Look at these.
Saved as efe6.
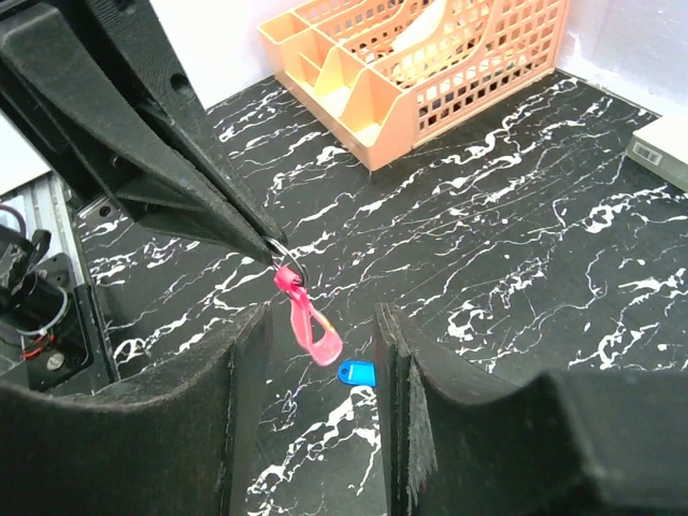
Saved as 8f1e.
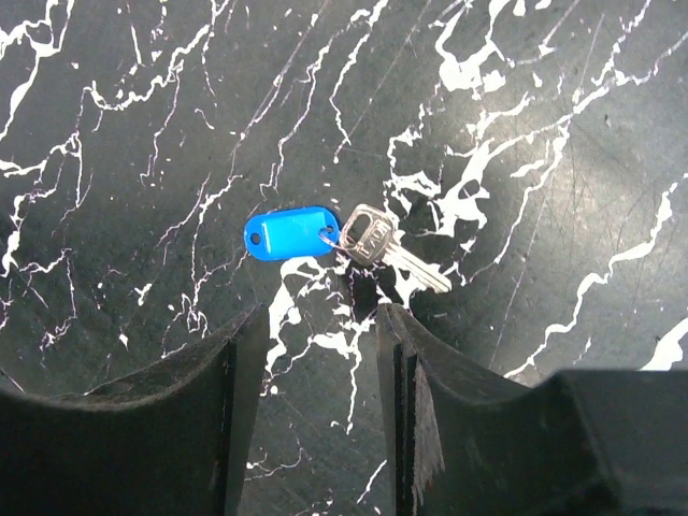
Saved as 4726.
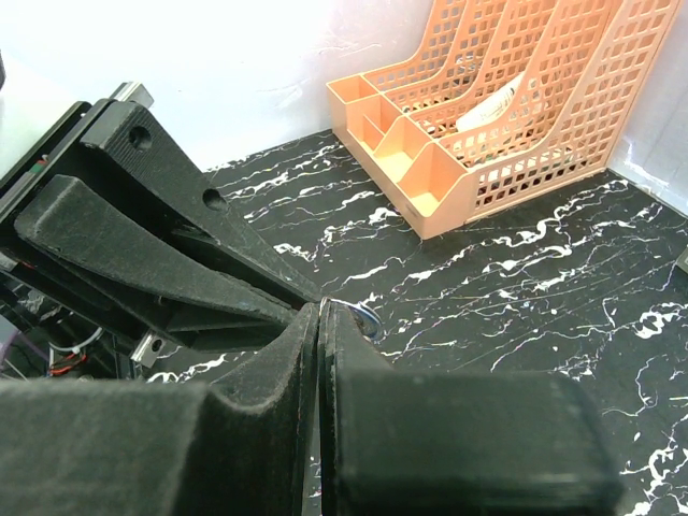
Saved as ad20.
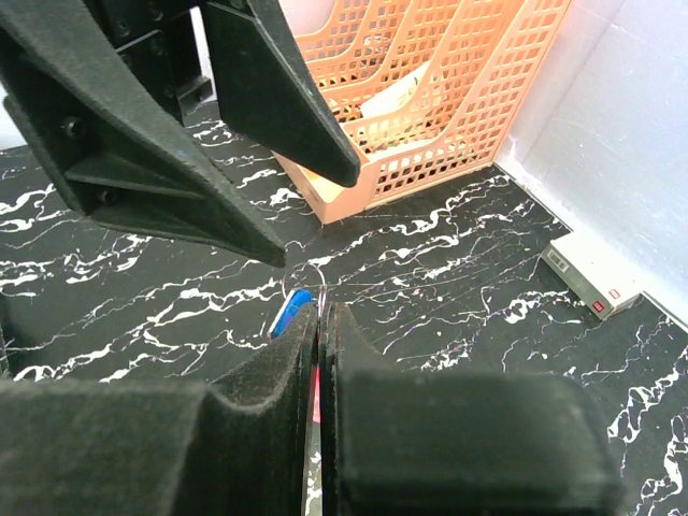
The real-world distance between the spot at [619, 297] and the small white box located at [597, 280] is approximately 1.2 inches.
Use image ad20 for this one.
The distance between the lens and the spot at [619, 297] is 20.2 inches.
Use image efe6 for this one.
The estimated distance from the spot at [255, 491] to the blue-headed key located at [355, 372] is 5.2 inches.
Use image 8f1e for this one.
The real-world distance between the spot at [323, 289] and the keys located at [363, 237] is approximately 1.3 inches.
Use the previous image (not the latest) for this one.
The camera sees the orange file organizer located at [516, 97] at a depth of 22.4 inches.
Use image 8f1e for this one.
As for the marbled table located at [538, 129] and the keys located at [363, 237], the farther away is the keys.
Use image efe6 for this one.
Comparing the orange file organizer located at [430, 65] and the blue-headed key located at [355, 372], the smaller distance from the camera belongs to the blue-headed key.
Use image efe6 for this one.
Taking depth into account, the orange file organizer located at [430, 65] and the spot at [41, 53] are 21.7 inches apart.
